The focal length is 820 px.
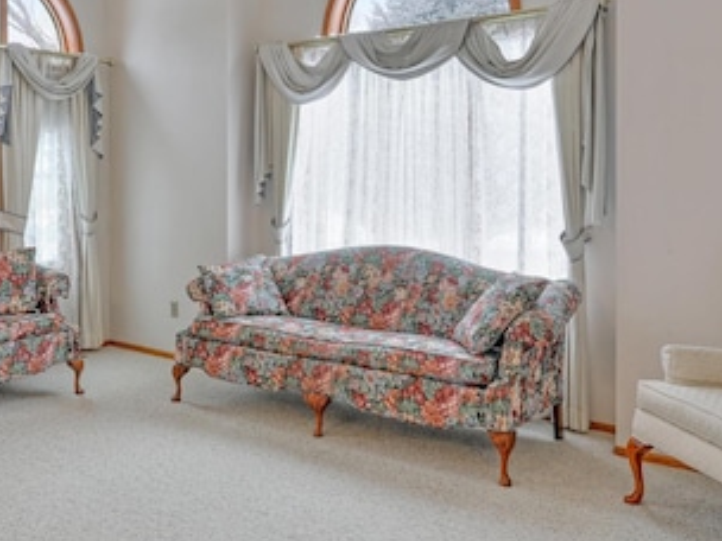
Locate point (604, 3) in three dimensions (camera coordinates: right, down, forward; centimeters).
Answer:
(126, -141, 435)

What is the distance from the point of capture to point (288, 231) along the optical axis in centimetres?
572

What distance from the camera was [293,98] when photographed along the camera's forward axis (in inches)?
216

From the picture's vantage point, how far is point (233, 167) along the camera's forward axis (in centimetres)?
572

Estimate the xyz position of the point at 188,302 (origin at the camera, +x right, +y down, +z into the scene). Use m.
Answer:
(-1.28, 0.23, 5.95)

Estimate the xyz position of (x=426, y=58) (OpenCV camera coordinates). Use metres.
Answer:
(0.38, -1.28, 4.88)

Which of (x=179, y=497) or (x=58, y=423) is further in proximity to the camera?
(x=58, y=423)

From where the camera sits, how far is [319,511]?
3.39 metres

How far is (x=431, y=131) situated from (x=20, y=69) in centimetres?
285

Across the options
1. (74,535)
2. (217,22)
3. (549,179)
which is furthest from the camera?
(217,22)

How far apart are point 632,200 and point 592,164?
0.41 m

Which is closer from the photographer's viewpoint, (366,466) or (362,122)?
(366,466)

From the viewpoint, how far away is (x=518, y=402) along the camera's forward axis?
3827mm

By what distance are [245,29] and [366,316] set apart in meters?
2.34

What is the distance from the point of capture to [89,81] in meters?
5.87

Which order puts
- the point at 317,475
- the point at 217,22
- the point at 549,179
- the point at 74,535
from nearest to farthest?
the point at 74,535, the point at 317,475, the point at 549,179, the point at 217,22

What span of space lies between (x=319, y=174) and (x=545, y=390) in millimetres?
2259

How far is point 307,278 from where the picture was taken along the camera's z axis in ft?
16.9

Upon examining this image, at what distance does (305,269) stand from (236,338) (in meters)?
0.75

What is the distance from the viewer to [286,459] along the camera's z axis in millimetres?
3995

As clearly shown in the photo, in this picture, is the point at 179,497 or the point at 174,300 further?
the point at 174,300

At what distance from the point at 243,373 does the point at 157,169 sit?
2145 millimetres

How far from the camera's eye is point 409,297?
15.6 feet
